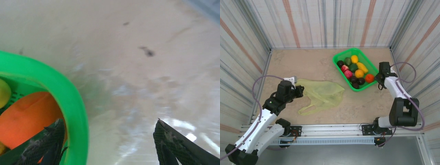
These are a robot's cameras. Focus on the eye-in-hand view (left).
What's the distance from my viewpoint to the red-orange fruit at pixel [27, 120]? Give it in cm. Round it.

Approximately 13 cm.

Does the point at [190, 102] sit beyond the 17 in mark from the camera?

no

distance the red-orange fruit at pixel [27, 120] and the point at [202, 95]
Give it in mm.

The distance is about 210 mm.

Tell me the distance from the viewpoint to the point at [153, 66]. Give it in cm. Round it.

It's about 19 cm away.

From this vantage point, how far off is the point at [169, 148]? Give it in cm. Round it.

Roughly 7 cm from the viewpoint.

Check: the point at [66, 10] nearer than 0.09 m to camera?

no

